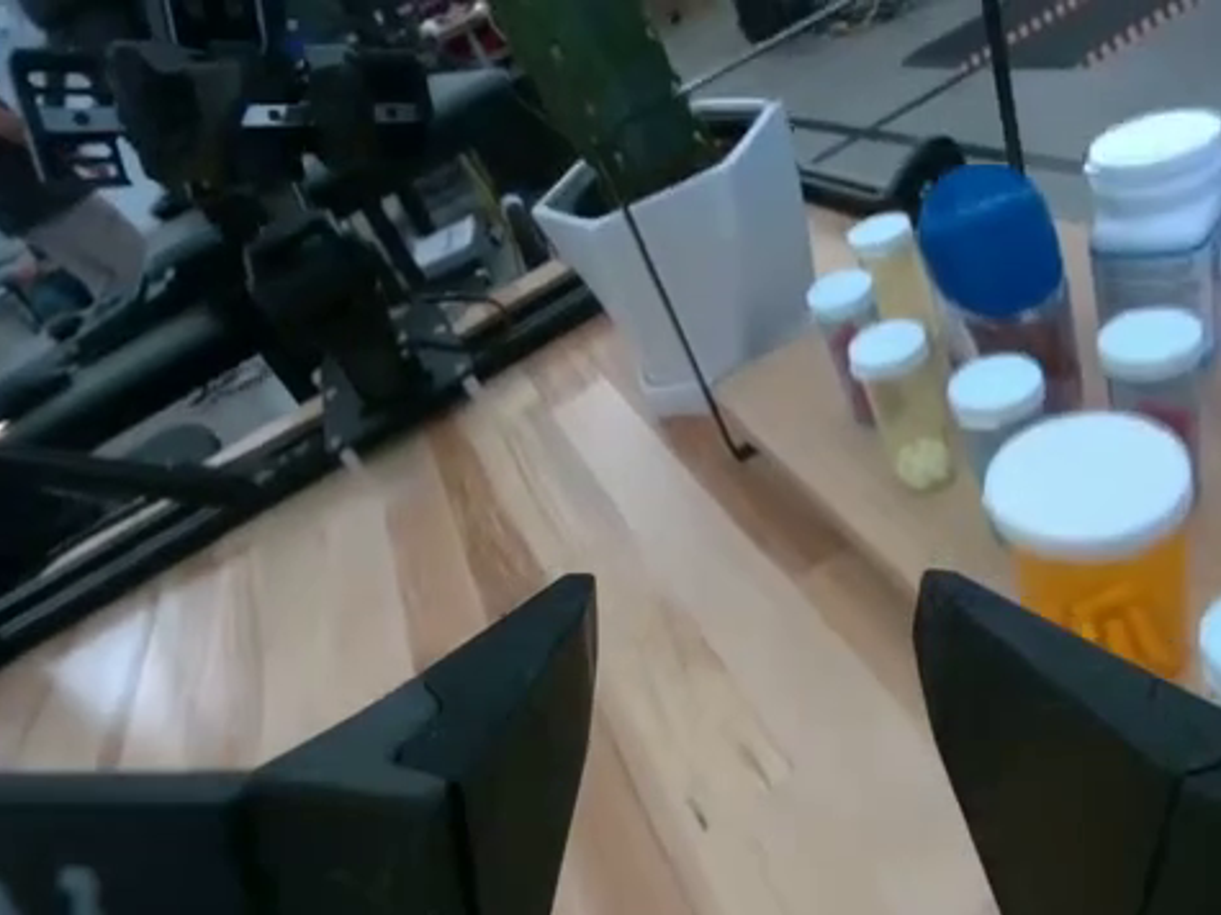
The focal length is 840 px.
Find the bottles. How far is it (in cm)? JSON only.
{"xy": [1152, 345], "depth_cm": 23.0}
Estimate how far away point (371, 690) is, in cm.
42.6
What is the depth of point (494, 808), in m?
0.066
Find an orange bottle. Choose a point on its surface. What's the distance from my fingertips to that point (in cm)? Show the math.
Where the fingertips would meet: pixel (763, 607), depth ≈ 10.9 cm
Orange bottle: pixel (1093, 556), depth ≈ 18.6 cm
Forward = object depth − fingertip depth = 18.6 − 10.9 = 7.7 cm
Right of the fingertips ≈ 8.2 cm
Down from the fingertips ≈ 0.2 cm
Straight-line distance = √(forward² + right² + down²) = √(7.7² + 8.2² + 0.2²) = 11.3 cm
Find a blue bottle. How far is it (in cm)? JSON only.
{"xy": [988, 237], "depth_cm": 26.4}
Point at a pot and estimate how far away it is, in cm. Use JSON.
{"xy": [710, 232], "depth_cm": 41.9}
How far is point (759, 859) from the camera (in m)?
0.276
